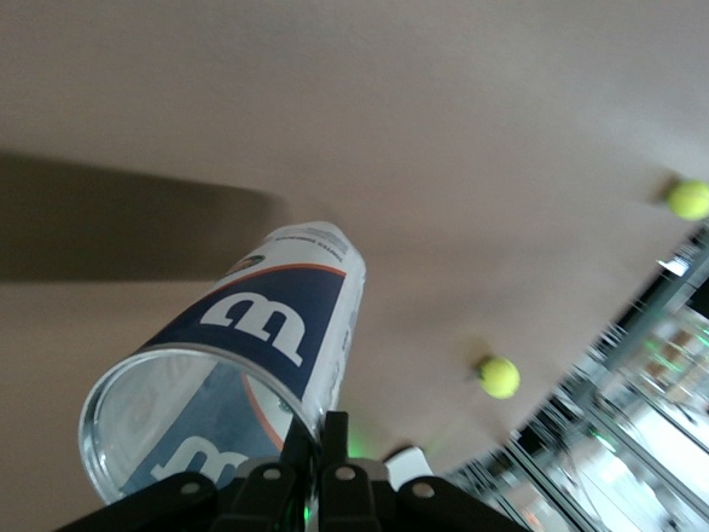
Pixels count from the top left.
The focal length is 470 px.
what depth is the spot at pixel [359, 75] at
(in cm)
About 31.4 centimeters from the camera.
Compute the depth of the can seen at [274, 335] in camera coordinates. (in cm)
I'd say 14.9 centimeters.
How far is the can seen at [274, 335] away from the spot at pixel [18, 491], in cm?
They're about 35.4 centimeters apart.
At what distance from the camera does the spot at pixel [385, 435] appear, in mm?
The camera is 768 millimeters from the spot at pixel [385, 435].
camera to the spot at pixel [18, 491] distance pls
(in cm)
That's 35.8 centimeters.
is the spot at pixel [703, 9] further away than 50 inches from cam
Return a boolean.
false
